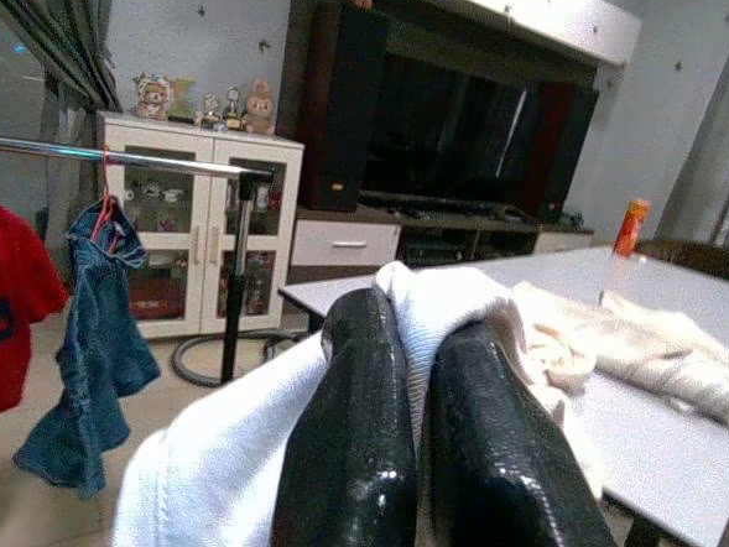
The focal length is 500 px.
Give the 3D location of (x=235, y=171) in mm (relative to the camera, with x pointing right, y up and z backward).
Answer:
(-202, 160, -787)

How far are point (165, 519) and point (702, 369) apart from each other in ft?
2.664

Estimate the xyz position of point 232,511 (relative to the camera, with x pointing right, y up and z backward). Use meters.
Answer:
(-0.028, -0.050, -0.104)

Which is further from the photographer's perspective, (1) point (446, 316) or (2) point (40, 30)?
(2) point (40, 30)

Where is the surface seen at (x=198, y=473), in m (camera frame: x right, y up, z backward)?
(-0.035, -0.042, -0.105)

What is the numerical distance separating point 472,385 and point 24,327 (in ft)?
3.261

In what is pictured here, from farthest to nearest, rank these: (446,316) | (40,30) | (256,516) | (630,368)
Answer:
(40,30) → (630,368) → (256,516) → (446,316)

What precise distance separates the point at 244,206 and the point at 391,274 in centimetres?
73.0

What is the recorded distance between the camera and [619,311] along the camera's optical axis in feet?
3.413

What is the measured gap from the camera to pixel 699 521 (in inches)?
19.57

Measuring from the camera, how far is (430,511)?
71 mm

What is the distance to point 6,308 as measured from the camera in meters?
0.819

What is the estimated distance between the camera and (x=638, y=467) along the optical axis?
1.852 ft

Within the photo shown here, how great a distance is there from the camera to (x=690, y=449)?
1.998 ft

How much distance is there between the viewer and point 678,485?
54.4 centimetres

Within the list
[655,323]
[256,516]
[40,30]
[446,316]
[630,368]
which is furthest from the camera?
[40,30]

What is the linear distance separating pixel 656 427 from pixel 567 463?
70.9cm

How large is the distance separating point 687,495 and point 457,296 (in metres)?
0.600

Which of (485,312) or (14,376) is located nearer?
(485,312)

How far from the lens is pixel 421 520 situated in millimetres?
72

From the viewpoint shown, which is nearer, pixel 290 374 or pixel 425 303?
pixel 425 303

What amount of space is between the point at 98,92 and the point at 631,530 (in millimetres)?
1997

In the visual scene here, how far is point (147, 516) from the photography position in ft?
0.342
